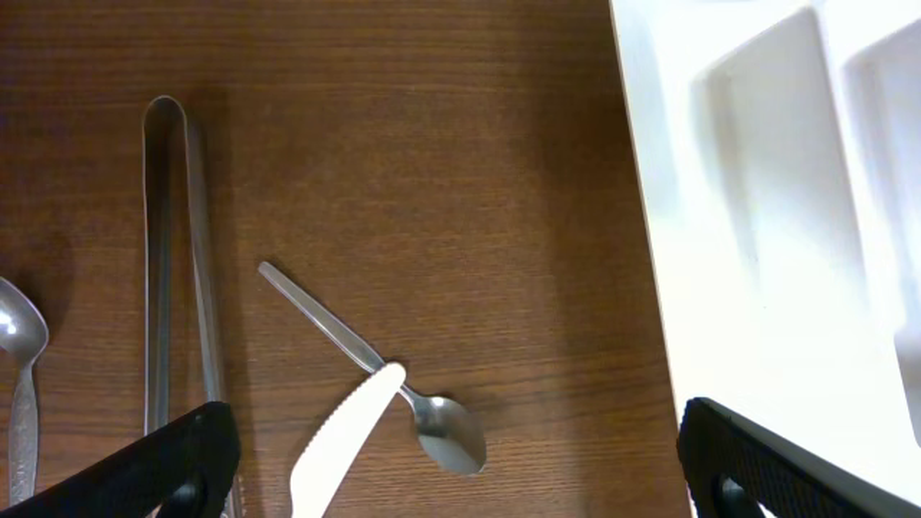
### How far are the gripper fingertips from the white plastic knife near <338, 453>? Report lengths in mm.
The gap is 147 millimeters.

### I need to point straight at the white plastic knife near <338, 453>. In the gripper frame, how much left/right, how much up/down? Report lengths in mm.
You'd move 57 millimeters left and 105 millimeters down.

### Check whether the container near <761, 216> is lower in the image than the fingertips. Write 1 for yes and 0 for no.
0.

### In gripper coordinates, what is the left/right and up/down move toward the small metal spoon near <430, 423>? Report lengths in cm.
You'd move 1.4 centimeters left and 9.3 centimeters down.

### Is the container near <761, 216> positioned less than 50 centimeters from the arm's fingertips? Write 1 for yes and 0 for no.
1

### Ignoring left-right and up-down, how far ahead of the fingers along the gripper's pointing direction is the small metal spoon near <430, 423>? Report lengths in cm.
9.3 centimeters.

